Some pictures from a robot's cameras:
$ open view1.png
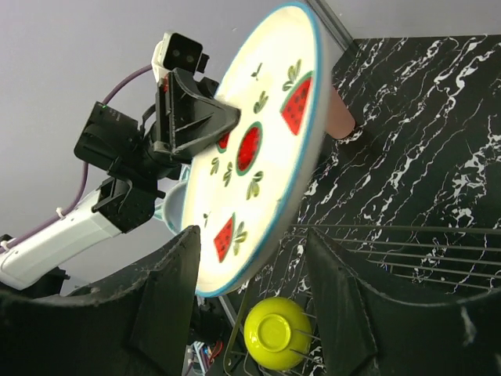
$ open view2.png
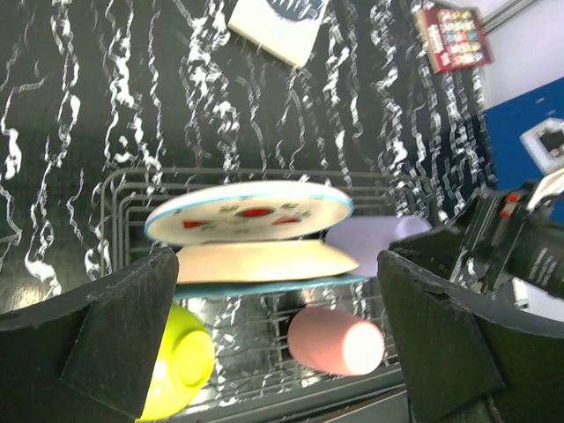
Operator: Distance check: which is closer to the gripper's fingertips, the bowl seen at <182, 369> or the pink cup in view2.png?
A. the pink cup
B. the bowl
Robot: B.
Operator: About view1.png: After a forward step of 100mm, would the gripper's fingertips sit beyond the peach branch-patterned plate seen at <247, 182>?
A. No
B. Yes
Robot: B.
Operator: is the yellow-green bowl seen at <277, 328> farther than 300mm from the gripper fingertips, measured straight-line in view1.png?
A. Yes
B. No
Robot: A.
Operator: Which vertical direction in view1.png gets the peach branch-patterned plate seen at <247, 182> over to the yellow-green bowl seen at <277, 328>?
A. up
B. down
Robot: B.
